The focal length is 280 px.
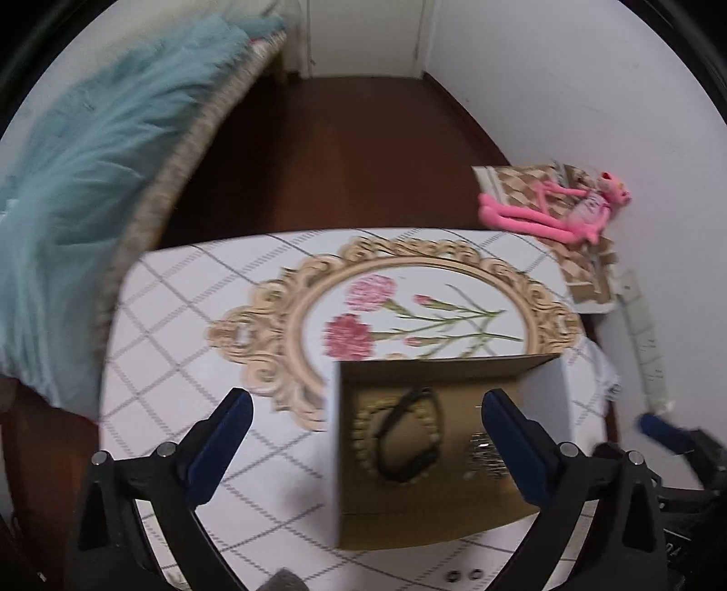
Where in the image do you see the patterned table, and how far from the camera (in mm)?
(181, 363), 224 mm

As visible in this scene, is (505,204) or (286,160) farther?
(286,160)

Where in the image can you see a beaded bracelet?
(361, 436)

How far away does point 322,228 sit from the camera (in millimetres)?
881

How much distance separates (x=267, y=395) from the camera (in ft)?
0.726

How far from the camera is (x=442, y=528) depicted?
137mm

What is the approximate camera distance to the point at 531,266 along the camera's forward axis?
0.979ft

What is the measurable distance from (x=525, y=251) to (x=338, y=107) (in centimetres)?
149.3

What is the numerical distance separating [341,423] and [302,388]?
0.176 feet

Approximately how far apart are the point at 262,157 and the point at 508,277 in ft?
3.828

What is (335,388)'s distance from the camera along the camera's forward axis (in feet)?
0.518

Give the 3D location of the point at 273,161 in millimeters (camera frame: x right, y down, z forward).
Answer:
(-396, -633, 1032)

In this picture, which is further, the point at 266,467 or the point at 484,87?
the point at 484,87

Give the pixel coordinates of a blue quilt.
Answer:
(91,159)

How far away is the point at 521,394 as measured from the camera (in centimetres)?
22.4

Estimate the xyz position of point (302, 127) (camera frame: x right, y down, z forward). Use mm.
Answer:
(-317, -917, 1168)

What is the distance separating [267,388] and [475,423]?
0.184 meters

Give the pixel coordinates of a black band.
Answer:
(409, 436)

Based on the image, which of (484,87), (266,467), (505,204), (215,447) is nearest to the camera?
(215,447)

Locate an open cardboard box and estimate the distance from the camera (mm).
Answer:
(543, 409), 190 mm

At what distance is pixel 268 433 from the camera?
0.679ft

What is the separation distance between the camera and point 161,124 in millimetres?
305
